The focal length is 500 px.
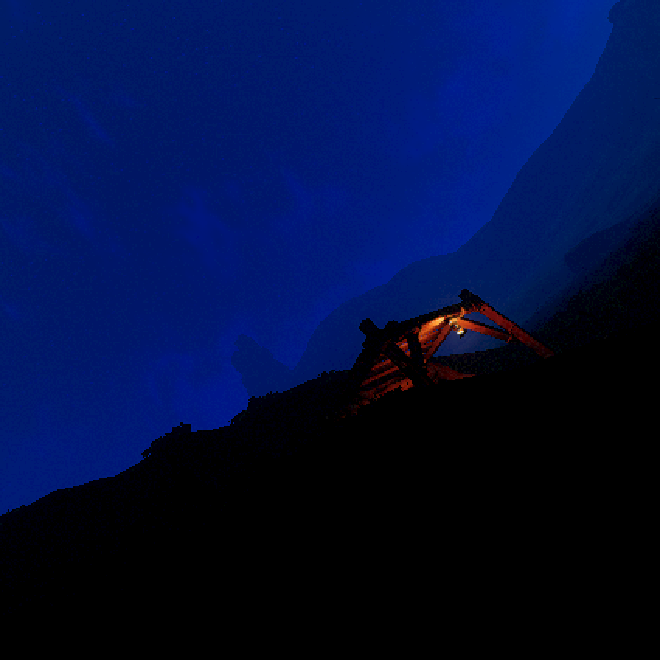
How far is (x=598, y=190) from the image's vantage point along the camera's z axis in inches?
3249

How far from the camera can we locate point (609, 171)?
271 ft

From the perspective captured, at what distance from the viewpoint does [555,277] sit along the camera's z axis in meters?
63.9

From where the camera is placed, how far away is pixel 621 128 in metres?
85.7

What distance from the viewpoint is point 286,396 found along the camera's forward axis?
1657cm

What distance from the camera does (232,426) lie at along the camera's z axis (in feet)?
46.6

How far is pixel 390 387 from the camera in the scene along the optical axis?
1283cm

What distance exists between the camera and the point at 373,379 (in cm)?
1218
